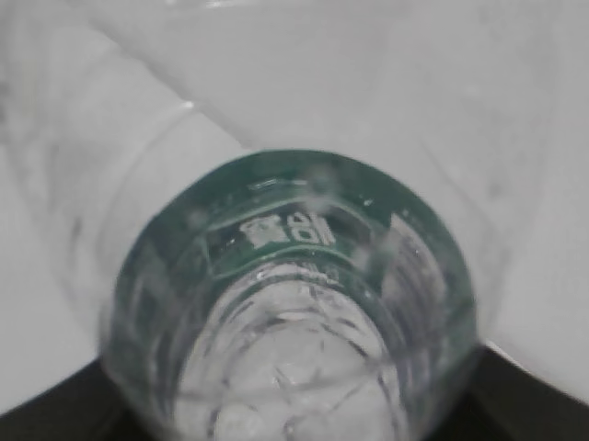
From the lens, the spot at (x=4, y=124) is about 448 millimetres away.
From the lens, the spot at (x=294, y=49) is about 470 millimetres away.
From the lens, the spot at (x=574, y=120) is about 361 millimetres away.
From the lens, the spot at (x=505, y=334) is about 445 millimetres away.
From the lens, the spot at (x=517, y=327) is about 434 millimetres away.
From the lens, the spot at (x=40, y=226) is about 390 millimetres away.
